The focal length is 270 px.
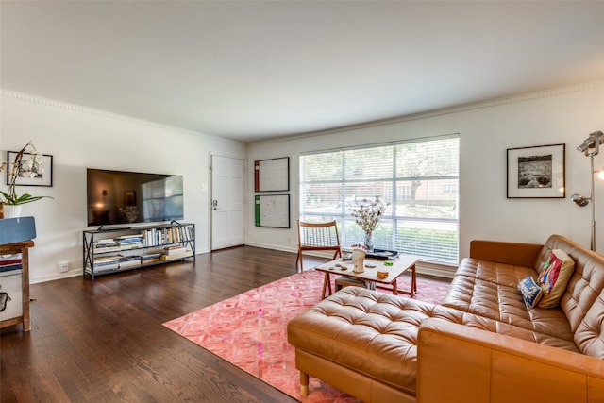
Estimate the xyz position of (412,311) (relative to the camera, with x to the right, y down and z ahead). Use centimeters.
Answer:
(69, 69, 168)

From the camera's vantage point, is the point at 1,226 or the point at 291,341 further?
the point at 1,226

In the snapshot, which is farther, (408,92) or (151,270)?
(151,270)

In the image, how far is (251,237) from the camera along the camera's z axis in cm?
605

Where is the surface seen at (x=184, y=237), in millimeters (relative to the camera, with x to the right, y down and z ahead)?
(-2023, 617, 4633)

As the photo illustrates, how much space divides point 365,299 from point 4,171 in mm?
4320

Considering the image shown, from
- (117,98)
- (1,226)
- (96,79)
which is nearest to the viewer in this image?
(1,226)

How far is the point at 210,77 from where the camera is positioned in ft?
9.20

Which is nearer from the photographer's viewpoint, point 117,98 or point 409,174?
point 117,98

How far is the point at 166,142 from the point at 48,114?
153 cm

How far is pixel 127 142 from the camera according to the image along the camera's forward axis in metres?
4.25

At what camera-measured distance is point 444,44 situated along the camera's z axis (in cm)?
221

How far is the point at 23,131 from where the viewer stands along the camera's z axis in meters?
3.32

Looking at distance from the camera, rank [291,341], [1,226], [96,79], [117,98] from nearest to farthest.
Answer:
[291,341], [1,226], [96,79], [117,98]

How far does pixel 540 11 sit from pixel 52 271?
5.67m

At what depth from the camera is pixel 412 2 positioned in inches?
68.6

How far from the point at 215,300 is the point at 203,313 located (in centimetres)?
32

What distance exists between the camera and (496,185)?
350 centimetres

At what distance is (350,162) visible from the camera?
15.5 ft

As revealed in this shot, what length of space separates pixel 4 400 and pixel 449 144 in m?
4.81

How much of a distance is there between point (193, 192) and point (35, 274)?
7.92ft

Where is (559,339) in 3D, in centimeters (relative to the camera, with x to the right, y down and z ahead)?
(135, 72, 141)

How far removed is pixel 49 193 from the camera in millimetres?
3516
